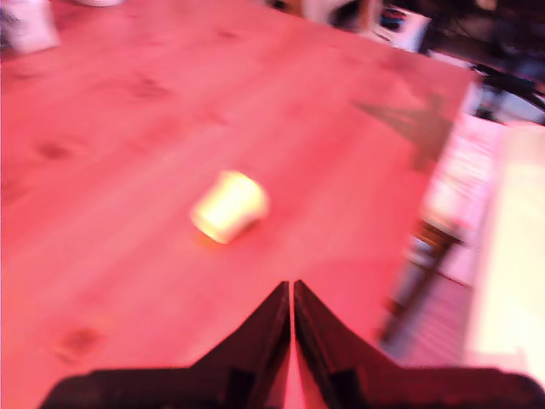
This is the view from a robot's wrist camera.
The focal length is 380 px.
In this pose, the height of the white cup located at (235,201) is 0.03 metres.
